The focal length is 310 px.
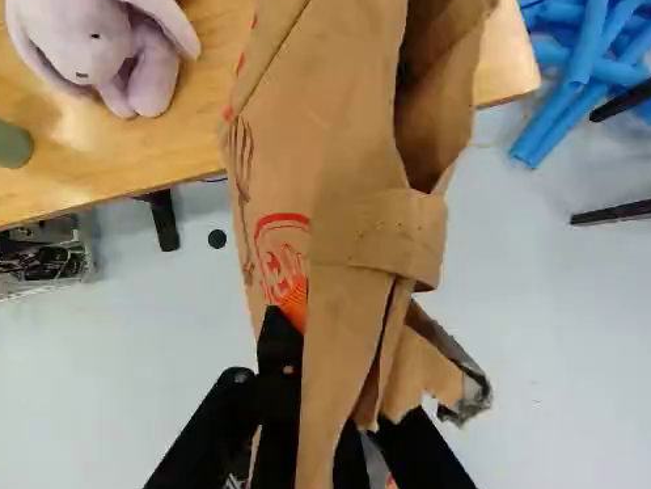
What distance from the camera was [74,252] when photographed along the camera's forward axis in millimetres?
1090

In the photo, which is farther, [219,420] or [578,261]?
[578,261]

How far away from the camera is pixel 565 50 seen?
95.9 centimetres

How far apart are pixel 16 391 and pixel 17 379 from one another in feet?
0.159

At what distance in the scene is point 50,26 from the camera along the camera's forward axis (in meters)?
0.315

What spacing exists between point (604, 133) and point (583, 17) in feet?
1.292

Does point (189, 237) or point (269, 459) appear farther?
point (189, 237)

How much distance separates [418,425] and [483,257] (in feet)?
3.749

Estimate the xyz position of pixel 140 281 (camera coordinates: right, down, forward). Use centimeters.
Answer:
(-72.4, 14.5, 119.6)

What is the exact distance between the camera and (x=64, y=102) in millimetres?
490

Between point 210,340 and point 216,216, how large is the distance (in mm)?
468

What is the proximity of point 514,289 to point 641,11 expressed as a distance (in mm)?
999

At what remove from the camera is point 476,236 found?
3.698 ft

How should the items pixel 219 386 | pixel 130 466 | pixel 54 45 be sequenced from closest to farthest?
pixel 219 386, pixel 54 45, pixel 130 466

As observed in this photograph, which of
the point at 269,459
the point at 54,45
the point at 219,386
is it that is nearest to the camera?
the point at 269,459

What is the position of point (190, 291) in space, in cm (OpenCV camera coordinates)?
(-51.8, 18.2, 118.0)

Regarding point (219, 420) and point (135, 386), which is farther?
point (135, 386)

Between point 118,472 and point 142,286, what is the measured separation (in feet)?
2.351

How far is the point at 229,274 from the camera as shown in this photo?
1173 millimetres

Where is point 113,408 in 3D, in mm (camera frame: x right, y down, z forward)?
(-822, 635, 1171)

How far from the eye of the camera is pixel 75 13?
1.036 ft

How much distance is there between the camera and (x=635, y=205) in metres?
0.852

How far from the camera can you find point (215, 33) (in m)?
0.482
